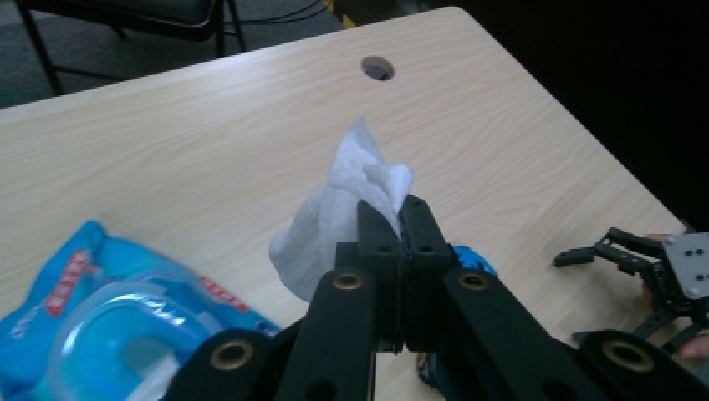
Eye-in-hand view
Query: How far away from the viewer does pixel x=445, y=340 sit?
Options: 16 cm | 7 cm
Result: 7 cm
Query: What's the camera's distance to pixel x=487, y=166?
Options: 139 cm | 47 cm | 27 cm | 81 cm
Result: 47 cm
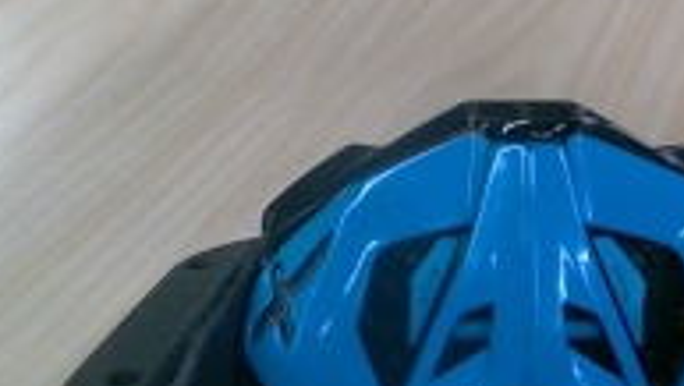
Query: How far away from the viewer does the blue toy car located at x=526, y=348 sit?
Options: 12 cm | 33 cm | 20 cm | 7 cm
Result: 7 cm
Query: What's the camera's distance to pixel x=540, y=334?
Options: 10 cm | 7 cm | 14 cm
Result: 7 cm
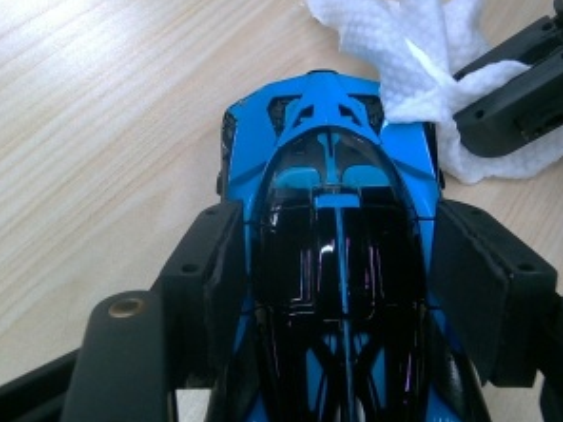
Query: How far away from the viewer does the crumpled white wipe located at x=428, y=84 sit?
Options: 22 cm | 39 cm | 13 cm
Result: 13 cm
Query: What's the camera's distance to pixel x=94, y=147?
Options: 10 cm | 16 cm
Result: 16 cm
